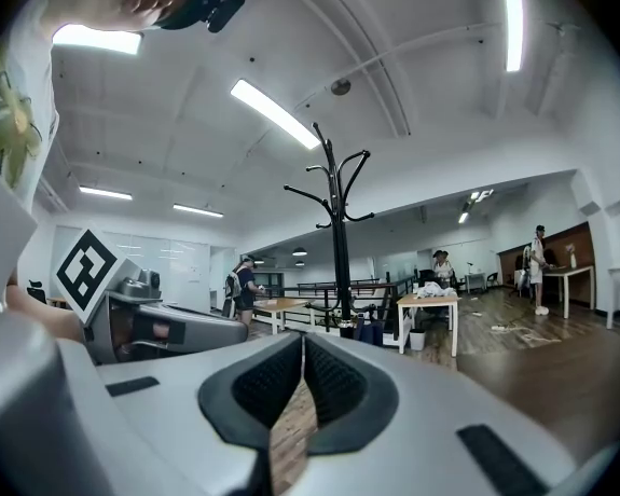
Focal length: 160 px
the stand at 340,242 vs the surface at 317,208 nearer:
the stand at 340,242
